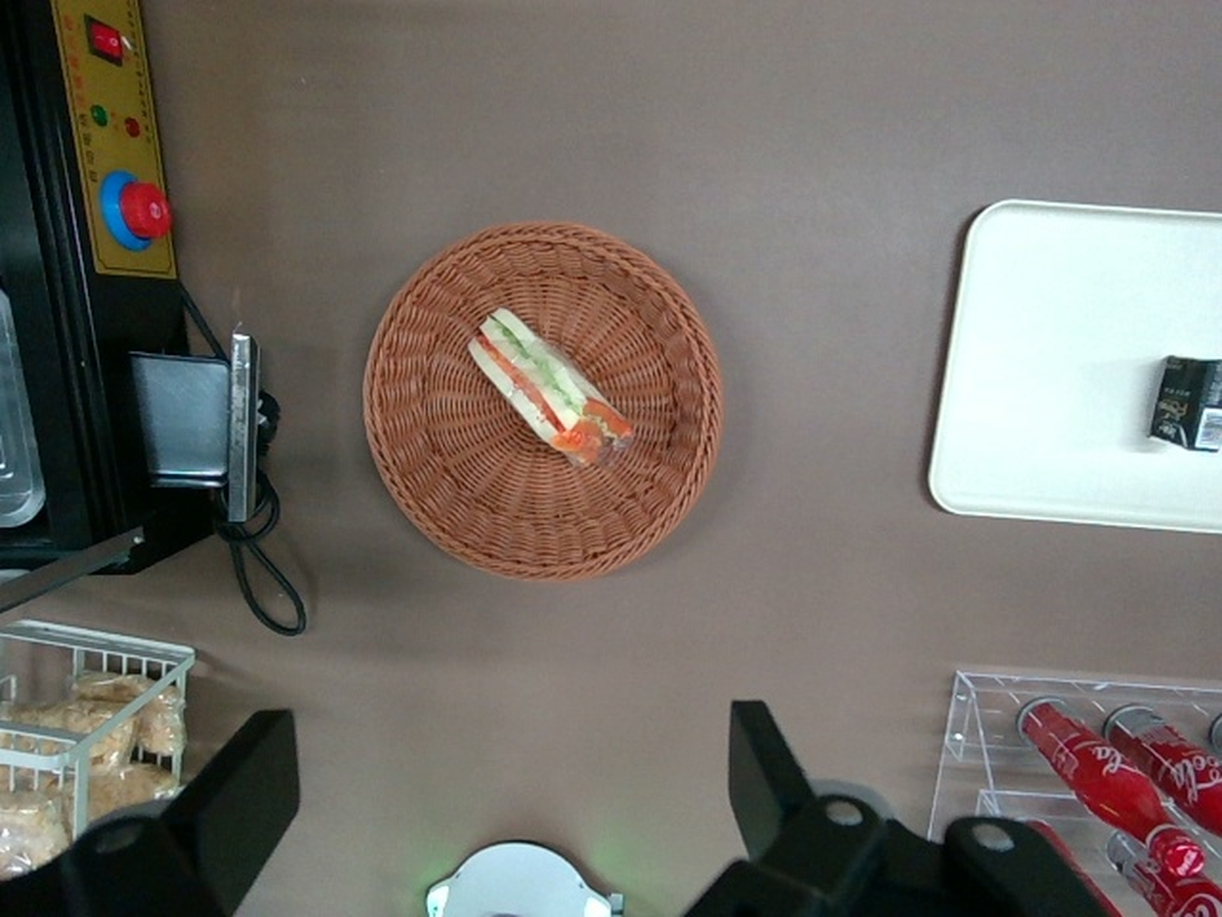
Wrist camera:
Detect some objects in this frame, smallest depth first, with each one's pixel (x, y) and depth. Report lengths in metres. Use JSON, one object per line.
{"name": "black machine", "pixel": [88, 266], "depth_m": 0.525}
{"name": "wrapped sandwich", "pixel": [554, 398], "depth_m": 0.539}
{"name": "red soda bottle", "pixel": [1100, 776], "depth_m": 0.582}
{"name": "red soda bottle", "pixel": [1188, 774], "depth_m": 0.596}
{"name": "white tray", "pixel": [1068, 318], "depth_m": 0.621}
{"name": "round wicker basket", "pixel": [449, 451], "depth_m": 0.654}
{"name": "plastic-wrapped bread", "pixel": [83, 717], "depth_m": 0.673}
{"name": "plastic-wrapped bread", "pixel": [130, 784], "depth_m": 0.688}
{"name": "plastic-wrapped bread", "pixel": [161, 725], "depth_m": 0.704}
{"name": "clear plastic bin", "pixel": [986, 767], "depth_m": 0.711}
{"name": "white wire basket", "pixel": [39, 660], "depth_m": 0.734}

